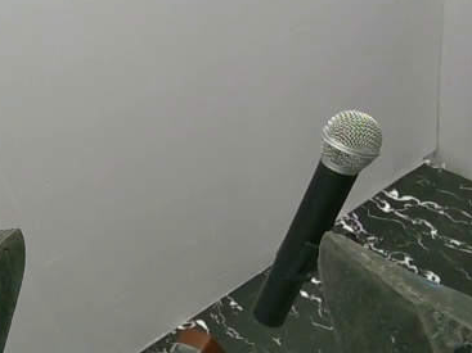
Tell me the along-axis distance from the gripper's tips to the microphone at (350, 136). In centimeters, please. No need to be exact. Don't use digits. twenty-one centimetres
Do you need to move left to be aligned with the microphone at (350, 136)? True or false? false
